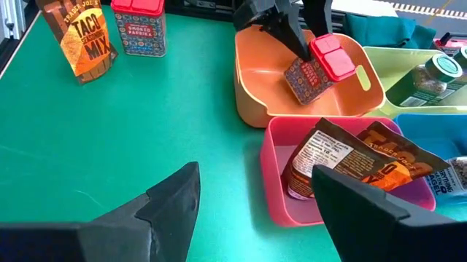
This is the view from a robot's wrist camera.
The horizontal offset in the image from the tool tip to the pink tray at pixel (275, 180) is 30 millimetres right.
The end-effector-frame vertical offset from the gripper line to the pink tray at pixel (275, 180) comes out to 83 millimetres down.
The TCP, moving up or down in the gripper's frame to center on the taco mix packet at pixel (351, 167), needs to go 64 millimetres down.
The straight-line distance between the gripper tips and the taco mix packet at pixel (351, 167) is 173 millimetres.
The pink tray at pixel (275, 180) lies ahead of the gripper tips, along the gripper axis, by 126 millimetres.
